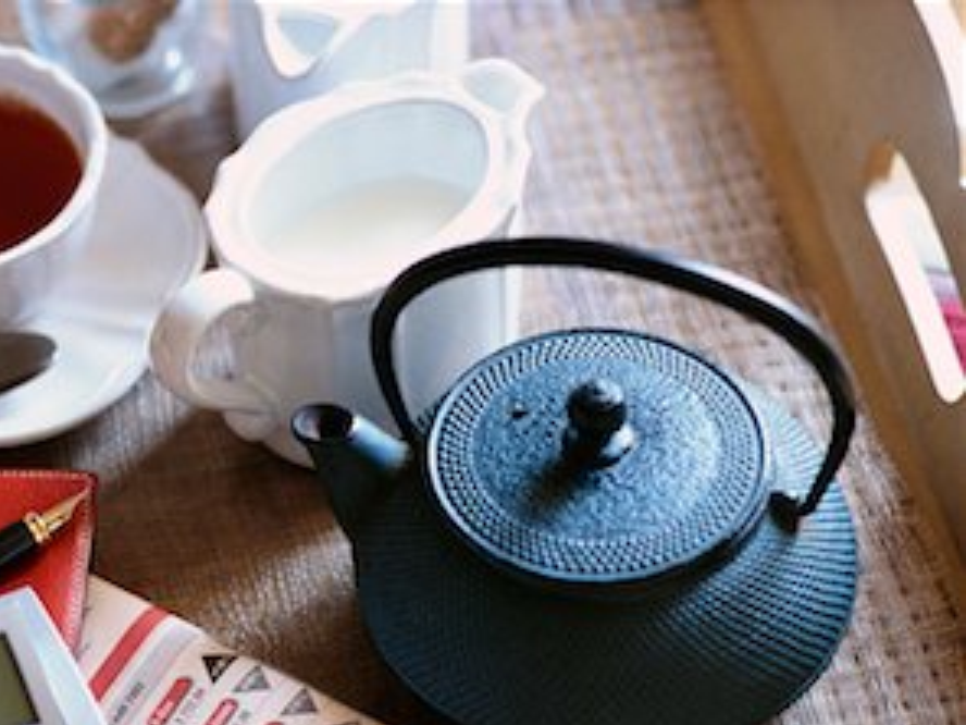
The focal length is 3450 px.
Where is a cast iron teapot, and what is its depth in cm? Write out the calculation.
Position in the image: (595, 520)
Edge pixels: (295, 422), (850, 605)
Size in pixels = √((850 - 295)² + (605 - 422)²) = 584 px
True size ≈ 16.1 cm
Depth = focal length · true size / size in pixels = 3450 · 16.1 / 584 = 95.1 cm
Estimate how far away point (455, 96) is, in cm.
103.7
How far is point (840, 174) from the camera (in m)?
1.103
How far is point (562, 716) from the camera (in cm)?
94.5
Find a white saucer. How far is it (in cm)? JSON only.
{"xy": [73, 318], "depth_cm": 109.8}
